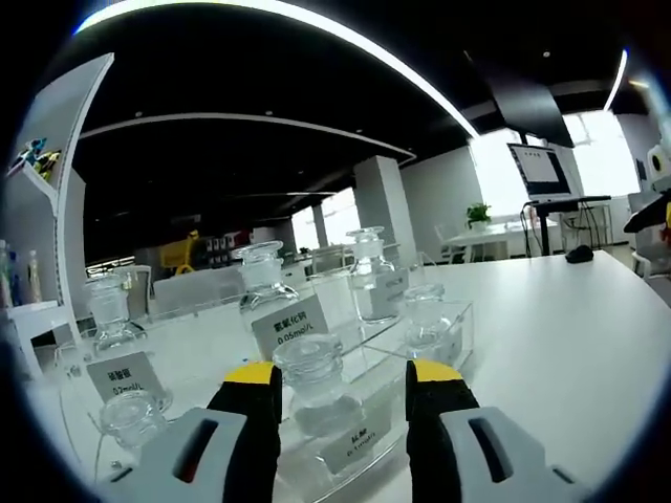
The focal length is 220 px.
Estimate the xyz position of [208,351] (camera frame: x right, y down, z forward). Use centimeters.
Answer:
(-25.7, 18.4, 33.8)

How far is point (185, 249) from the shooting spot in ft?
6.34

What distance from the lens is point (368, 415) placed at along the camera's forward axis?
0.10 metres

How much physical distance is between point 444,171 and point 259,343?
5289mm

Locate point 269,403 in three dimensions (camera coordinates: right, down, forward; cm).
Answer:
(-2.8, 5.6, 6.7)

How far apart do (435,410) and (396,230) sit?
4.29 meters

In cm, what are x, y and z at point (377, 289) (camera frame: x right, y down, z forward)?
(3.1, 3.1, 19.4)

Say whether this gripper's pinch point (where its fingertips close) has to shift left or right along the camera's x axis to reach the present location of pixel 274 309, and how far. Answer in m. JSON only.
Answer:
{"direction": "left", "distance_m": 0.042}

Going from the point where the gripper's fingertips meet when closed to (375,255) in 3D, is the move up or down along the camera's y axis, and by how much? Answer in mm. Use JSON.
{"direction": "up", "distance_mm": 51}

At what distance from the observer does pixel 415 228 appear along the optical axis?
5.19 meters

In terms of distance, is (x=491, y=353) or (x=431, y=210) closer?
(x=491, y=353)

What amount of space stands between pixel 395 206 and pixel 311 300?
4375mm

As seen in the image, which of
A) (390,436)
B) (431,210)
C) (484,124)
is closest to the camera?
(390,436)

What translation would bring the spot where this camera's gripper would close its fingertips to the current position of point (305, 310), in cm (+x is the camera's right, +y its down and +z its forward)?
(-2.3, -1.3, 2.2)

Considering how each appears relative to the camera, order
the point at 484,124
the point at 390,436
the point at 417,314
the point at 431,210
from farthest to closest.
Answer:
the point at 431,210 > the point at 484,124 > the point at 417,314 > the point at 390,436

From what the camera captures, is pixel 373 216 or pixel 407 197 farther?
pixel 407 197

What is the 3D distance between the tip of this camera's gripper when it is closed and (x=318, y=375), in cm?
2.8

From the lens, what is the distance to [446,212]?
4554 millimetres

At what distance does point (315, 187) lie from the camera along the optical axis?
216.56 inches

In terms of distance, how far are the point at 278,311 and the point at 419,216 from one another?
536.0cm

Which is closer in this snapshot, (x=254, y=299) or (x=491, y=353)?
(x=254, y=299)

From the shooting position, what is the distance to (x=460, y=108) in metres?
2.74

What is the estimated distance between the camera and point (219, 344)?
0.37 metres

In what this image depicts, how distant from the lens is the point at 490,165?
3.58m

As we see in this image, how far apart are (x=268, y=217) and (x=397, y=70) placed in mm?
5307

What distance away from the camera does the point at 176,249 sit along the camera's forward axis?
1.89m

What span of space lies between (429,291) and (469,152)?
5101 mm
